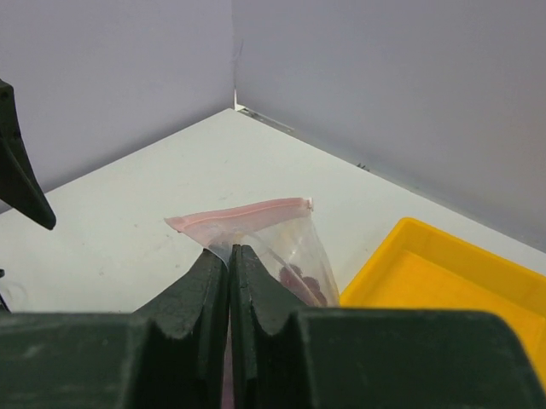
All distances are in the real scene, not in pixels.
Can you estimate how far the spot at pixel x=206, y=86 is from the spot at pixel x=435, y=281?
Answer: About 71.7 centimeters, straight-line.
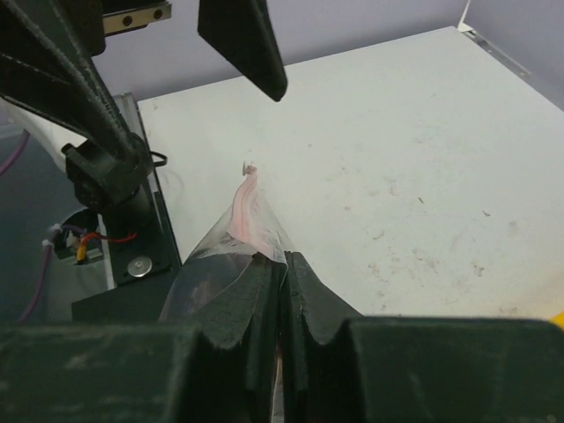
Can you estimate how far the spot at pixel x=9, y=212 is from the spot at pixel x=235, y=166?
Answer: About 33.1 centimeters, straight-line.
